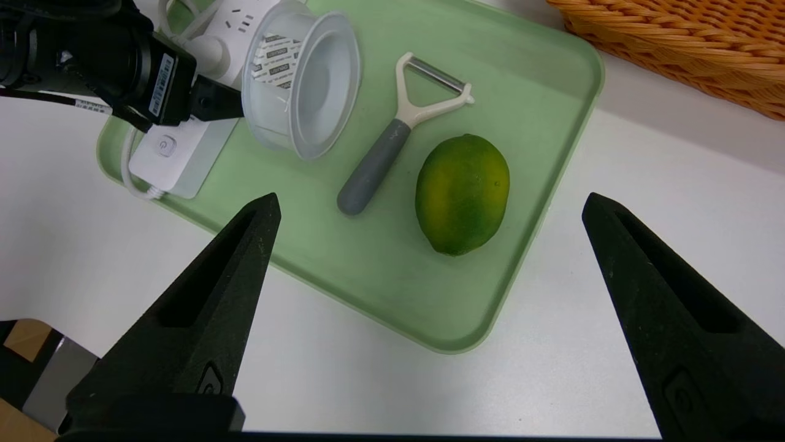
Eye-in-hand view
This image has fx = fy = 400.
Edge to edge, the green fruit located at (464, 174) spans 60 mm.
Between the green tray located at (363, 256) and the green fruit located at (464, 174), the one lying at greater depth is the green tray.
